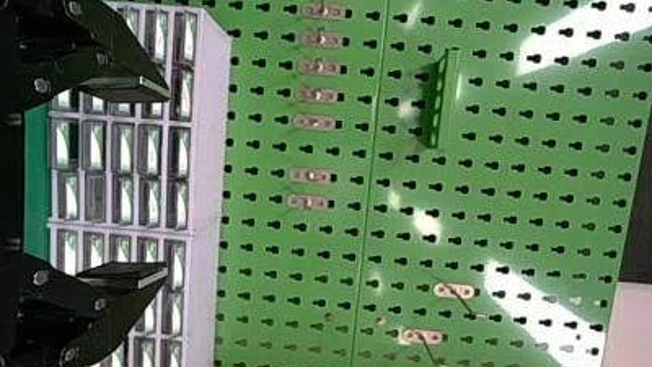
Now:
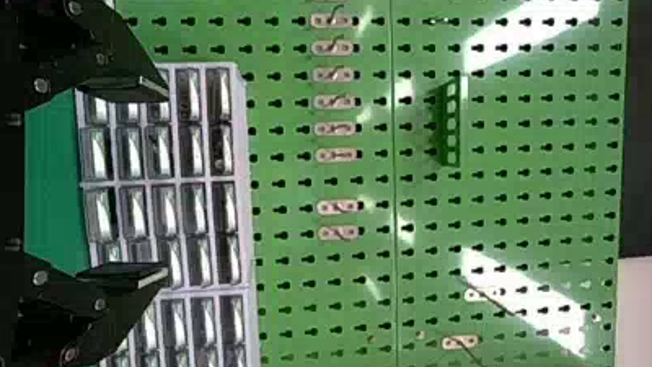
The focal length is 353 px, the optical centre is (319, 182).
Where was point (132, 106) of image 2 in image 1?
hidden
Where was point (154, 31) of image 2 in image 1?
out of view
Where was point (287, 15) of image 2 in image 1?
out of view
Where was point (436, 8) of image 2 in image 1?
out of view
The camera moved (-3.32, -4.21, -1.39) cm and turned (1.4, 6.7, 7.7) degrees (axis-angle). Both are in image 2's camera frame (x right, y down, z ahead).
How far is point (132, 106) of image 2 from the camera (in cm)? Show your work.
Match in image 1: hidden, so can't triangulate
Estimated depth ≈ 50.0 cm
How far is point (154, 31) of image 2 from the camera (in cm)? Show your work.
Match in image 1: out of view, so can't triangulate
Estimated depth ≈ 65.1 cm
